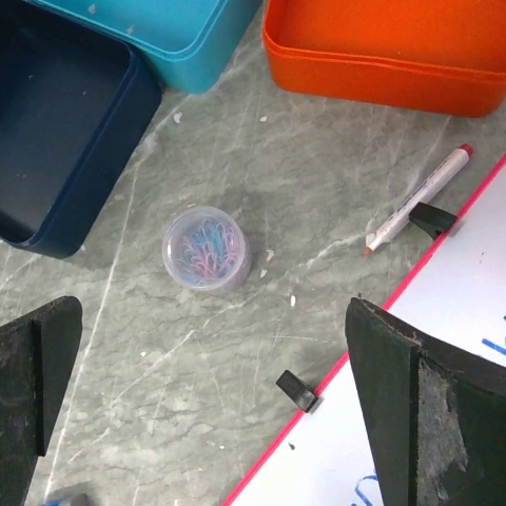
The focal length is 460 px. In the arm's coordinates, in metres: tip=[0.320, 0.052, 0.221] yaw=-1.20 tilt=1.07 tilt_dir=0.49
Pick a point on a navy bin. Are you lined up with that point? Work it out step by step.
Navy bin: pixel (21, 125)
Spot straight below the gripper: (282, 326)
Error right in the image ≈ -0.243 m
Error up in the image ≈ 0.190 m
Image right, in the arm's axes = (cos(yaw), sin(yaw)) = (cos(-1.20), sin(-1.20)) = (0.362, -0.932)
Image up, in the arm's axes = (-sin(yaw), cos(yaw)) = (0.932, 0.362)
Move = error right × image right + error up × image up = -0.243 × (0.362, -0.932) + 0.190 × (0.932, 0.362) = (0.089, 0.295) m
Goal = tip + move = (0.320, 0.052) + (0.089, 0.295) = (0.409, 0.347) m
Distance to move = √(0.089² + 0.295²) = 0.308 m
Lined up (within 0.02 m)? 0.308 ≥ 0.02, so no
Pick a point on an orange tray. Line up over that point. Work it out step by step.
Orange tray: pixel (328, 34)
Spot straight below the gripper: (282, 326)
Error right in the image ≈ 0.045 m
Error up in the image ≈ 0.241 m
Image right, in the arm's axes = (cos(yaw), sin(yaw)) = (cos(-1.20), sin(-1.20)) = (0.362, -0.932)
Image up, in the arm's axes = (-sin(yaw), cos(yaw)) = (0.932, 0.362)
Move = error right × image right + error up × image up = 0.045 × (0.362, -0.932) + 0.241 × (0.932, 0.362) = (0.241, 0.045) m
Goal = tip + move = (0.320, 0.052) + (0.241, 0.045) = (0.561, 0.097) m
Distance to move = √(0.241² + 0.045²) = 0.245 m
Lined up before the move (within 0.02 m)? 0.245 ≥ 0.02, so no
